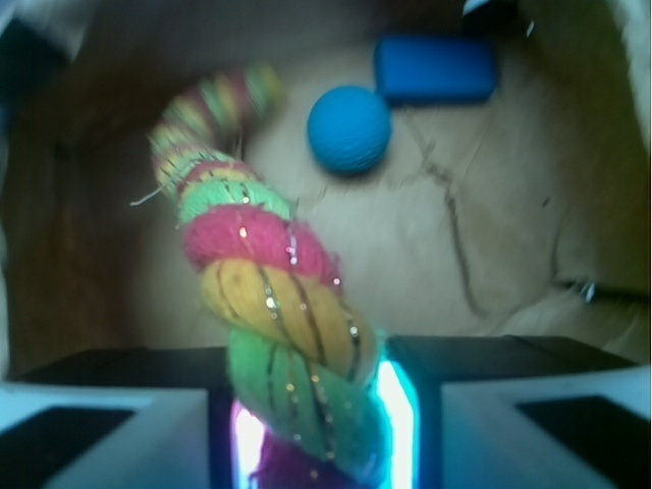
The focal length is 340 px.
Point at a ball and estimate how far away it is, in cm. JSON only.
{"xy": [349, 121], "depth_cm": 15.8}
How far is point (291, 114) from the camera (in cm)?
18.6
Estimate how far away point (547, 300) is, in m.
0.176
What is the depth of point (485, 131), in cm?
18.4
